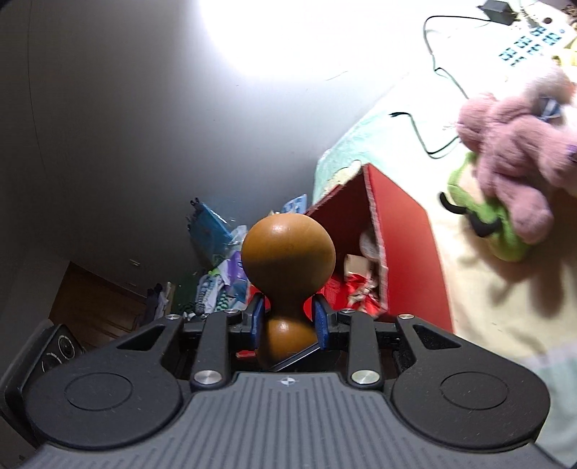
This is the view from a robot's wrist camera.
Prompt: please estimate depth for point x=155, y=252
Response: Approx. 146.7 cm

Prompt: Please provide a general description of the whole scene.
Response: A dark gripper is seen from above with a brown, gourd-shaped object between its fingers. Behind it are an open red box and assorted items, with pink and green plush toys on a pale surface to the right. A large, smooth grey surface fills much of the upper left.

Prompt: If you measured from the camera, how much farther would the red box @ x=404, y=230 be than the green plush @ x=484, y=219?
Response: Approx. 7.0 cm

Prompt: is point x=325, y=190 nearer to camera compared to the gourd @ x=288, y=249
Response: No

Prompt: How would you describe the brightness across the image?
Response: The upper part of the image is very bright, while the lower left is dark.

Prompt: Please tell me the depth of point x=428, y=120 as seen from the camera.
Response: Approx. 41.9 cm

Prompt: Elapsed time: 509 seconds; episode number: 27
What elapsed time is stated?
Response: 509 seconds

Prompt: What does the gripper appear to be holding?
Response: A brown, gourd-shaped object

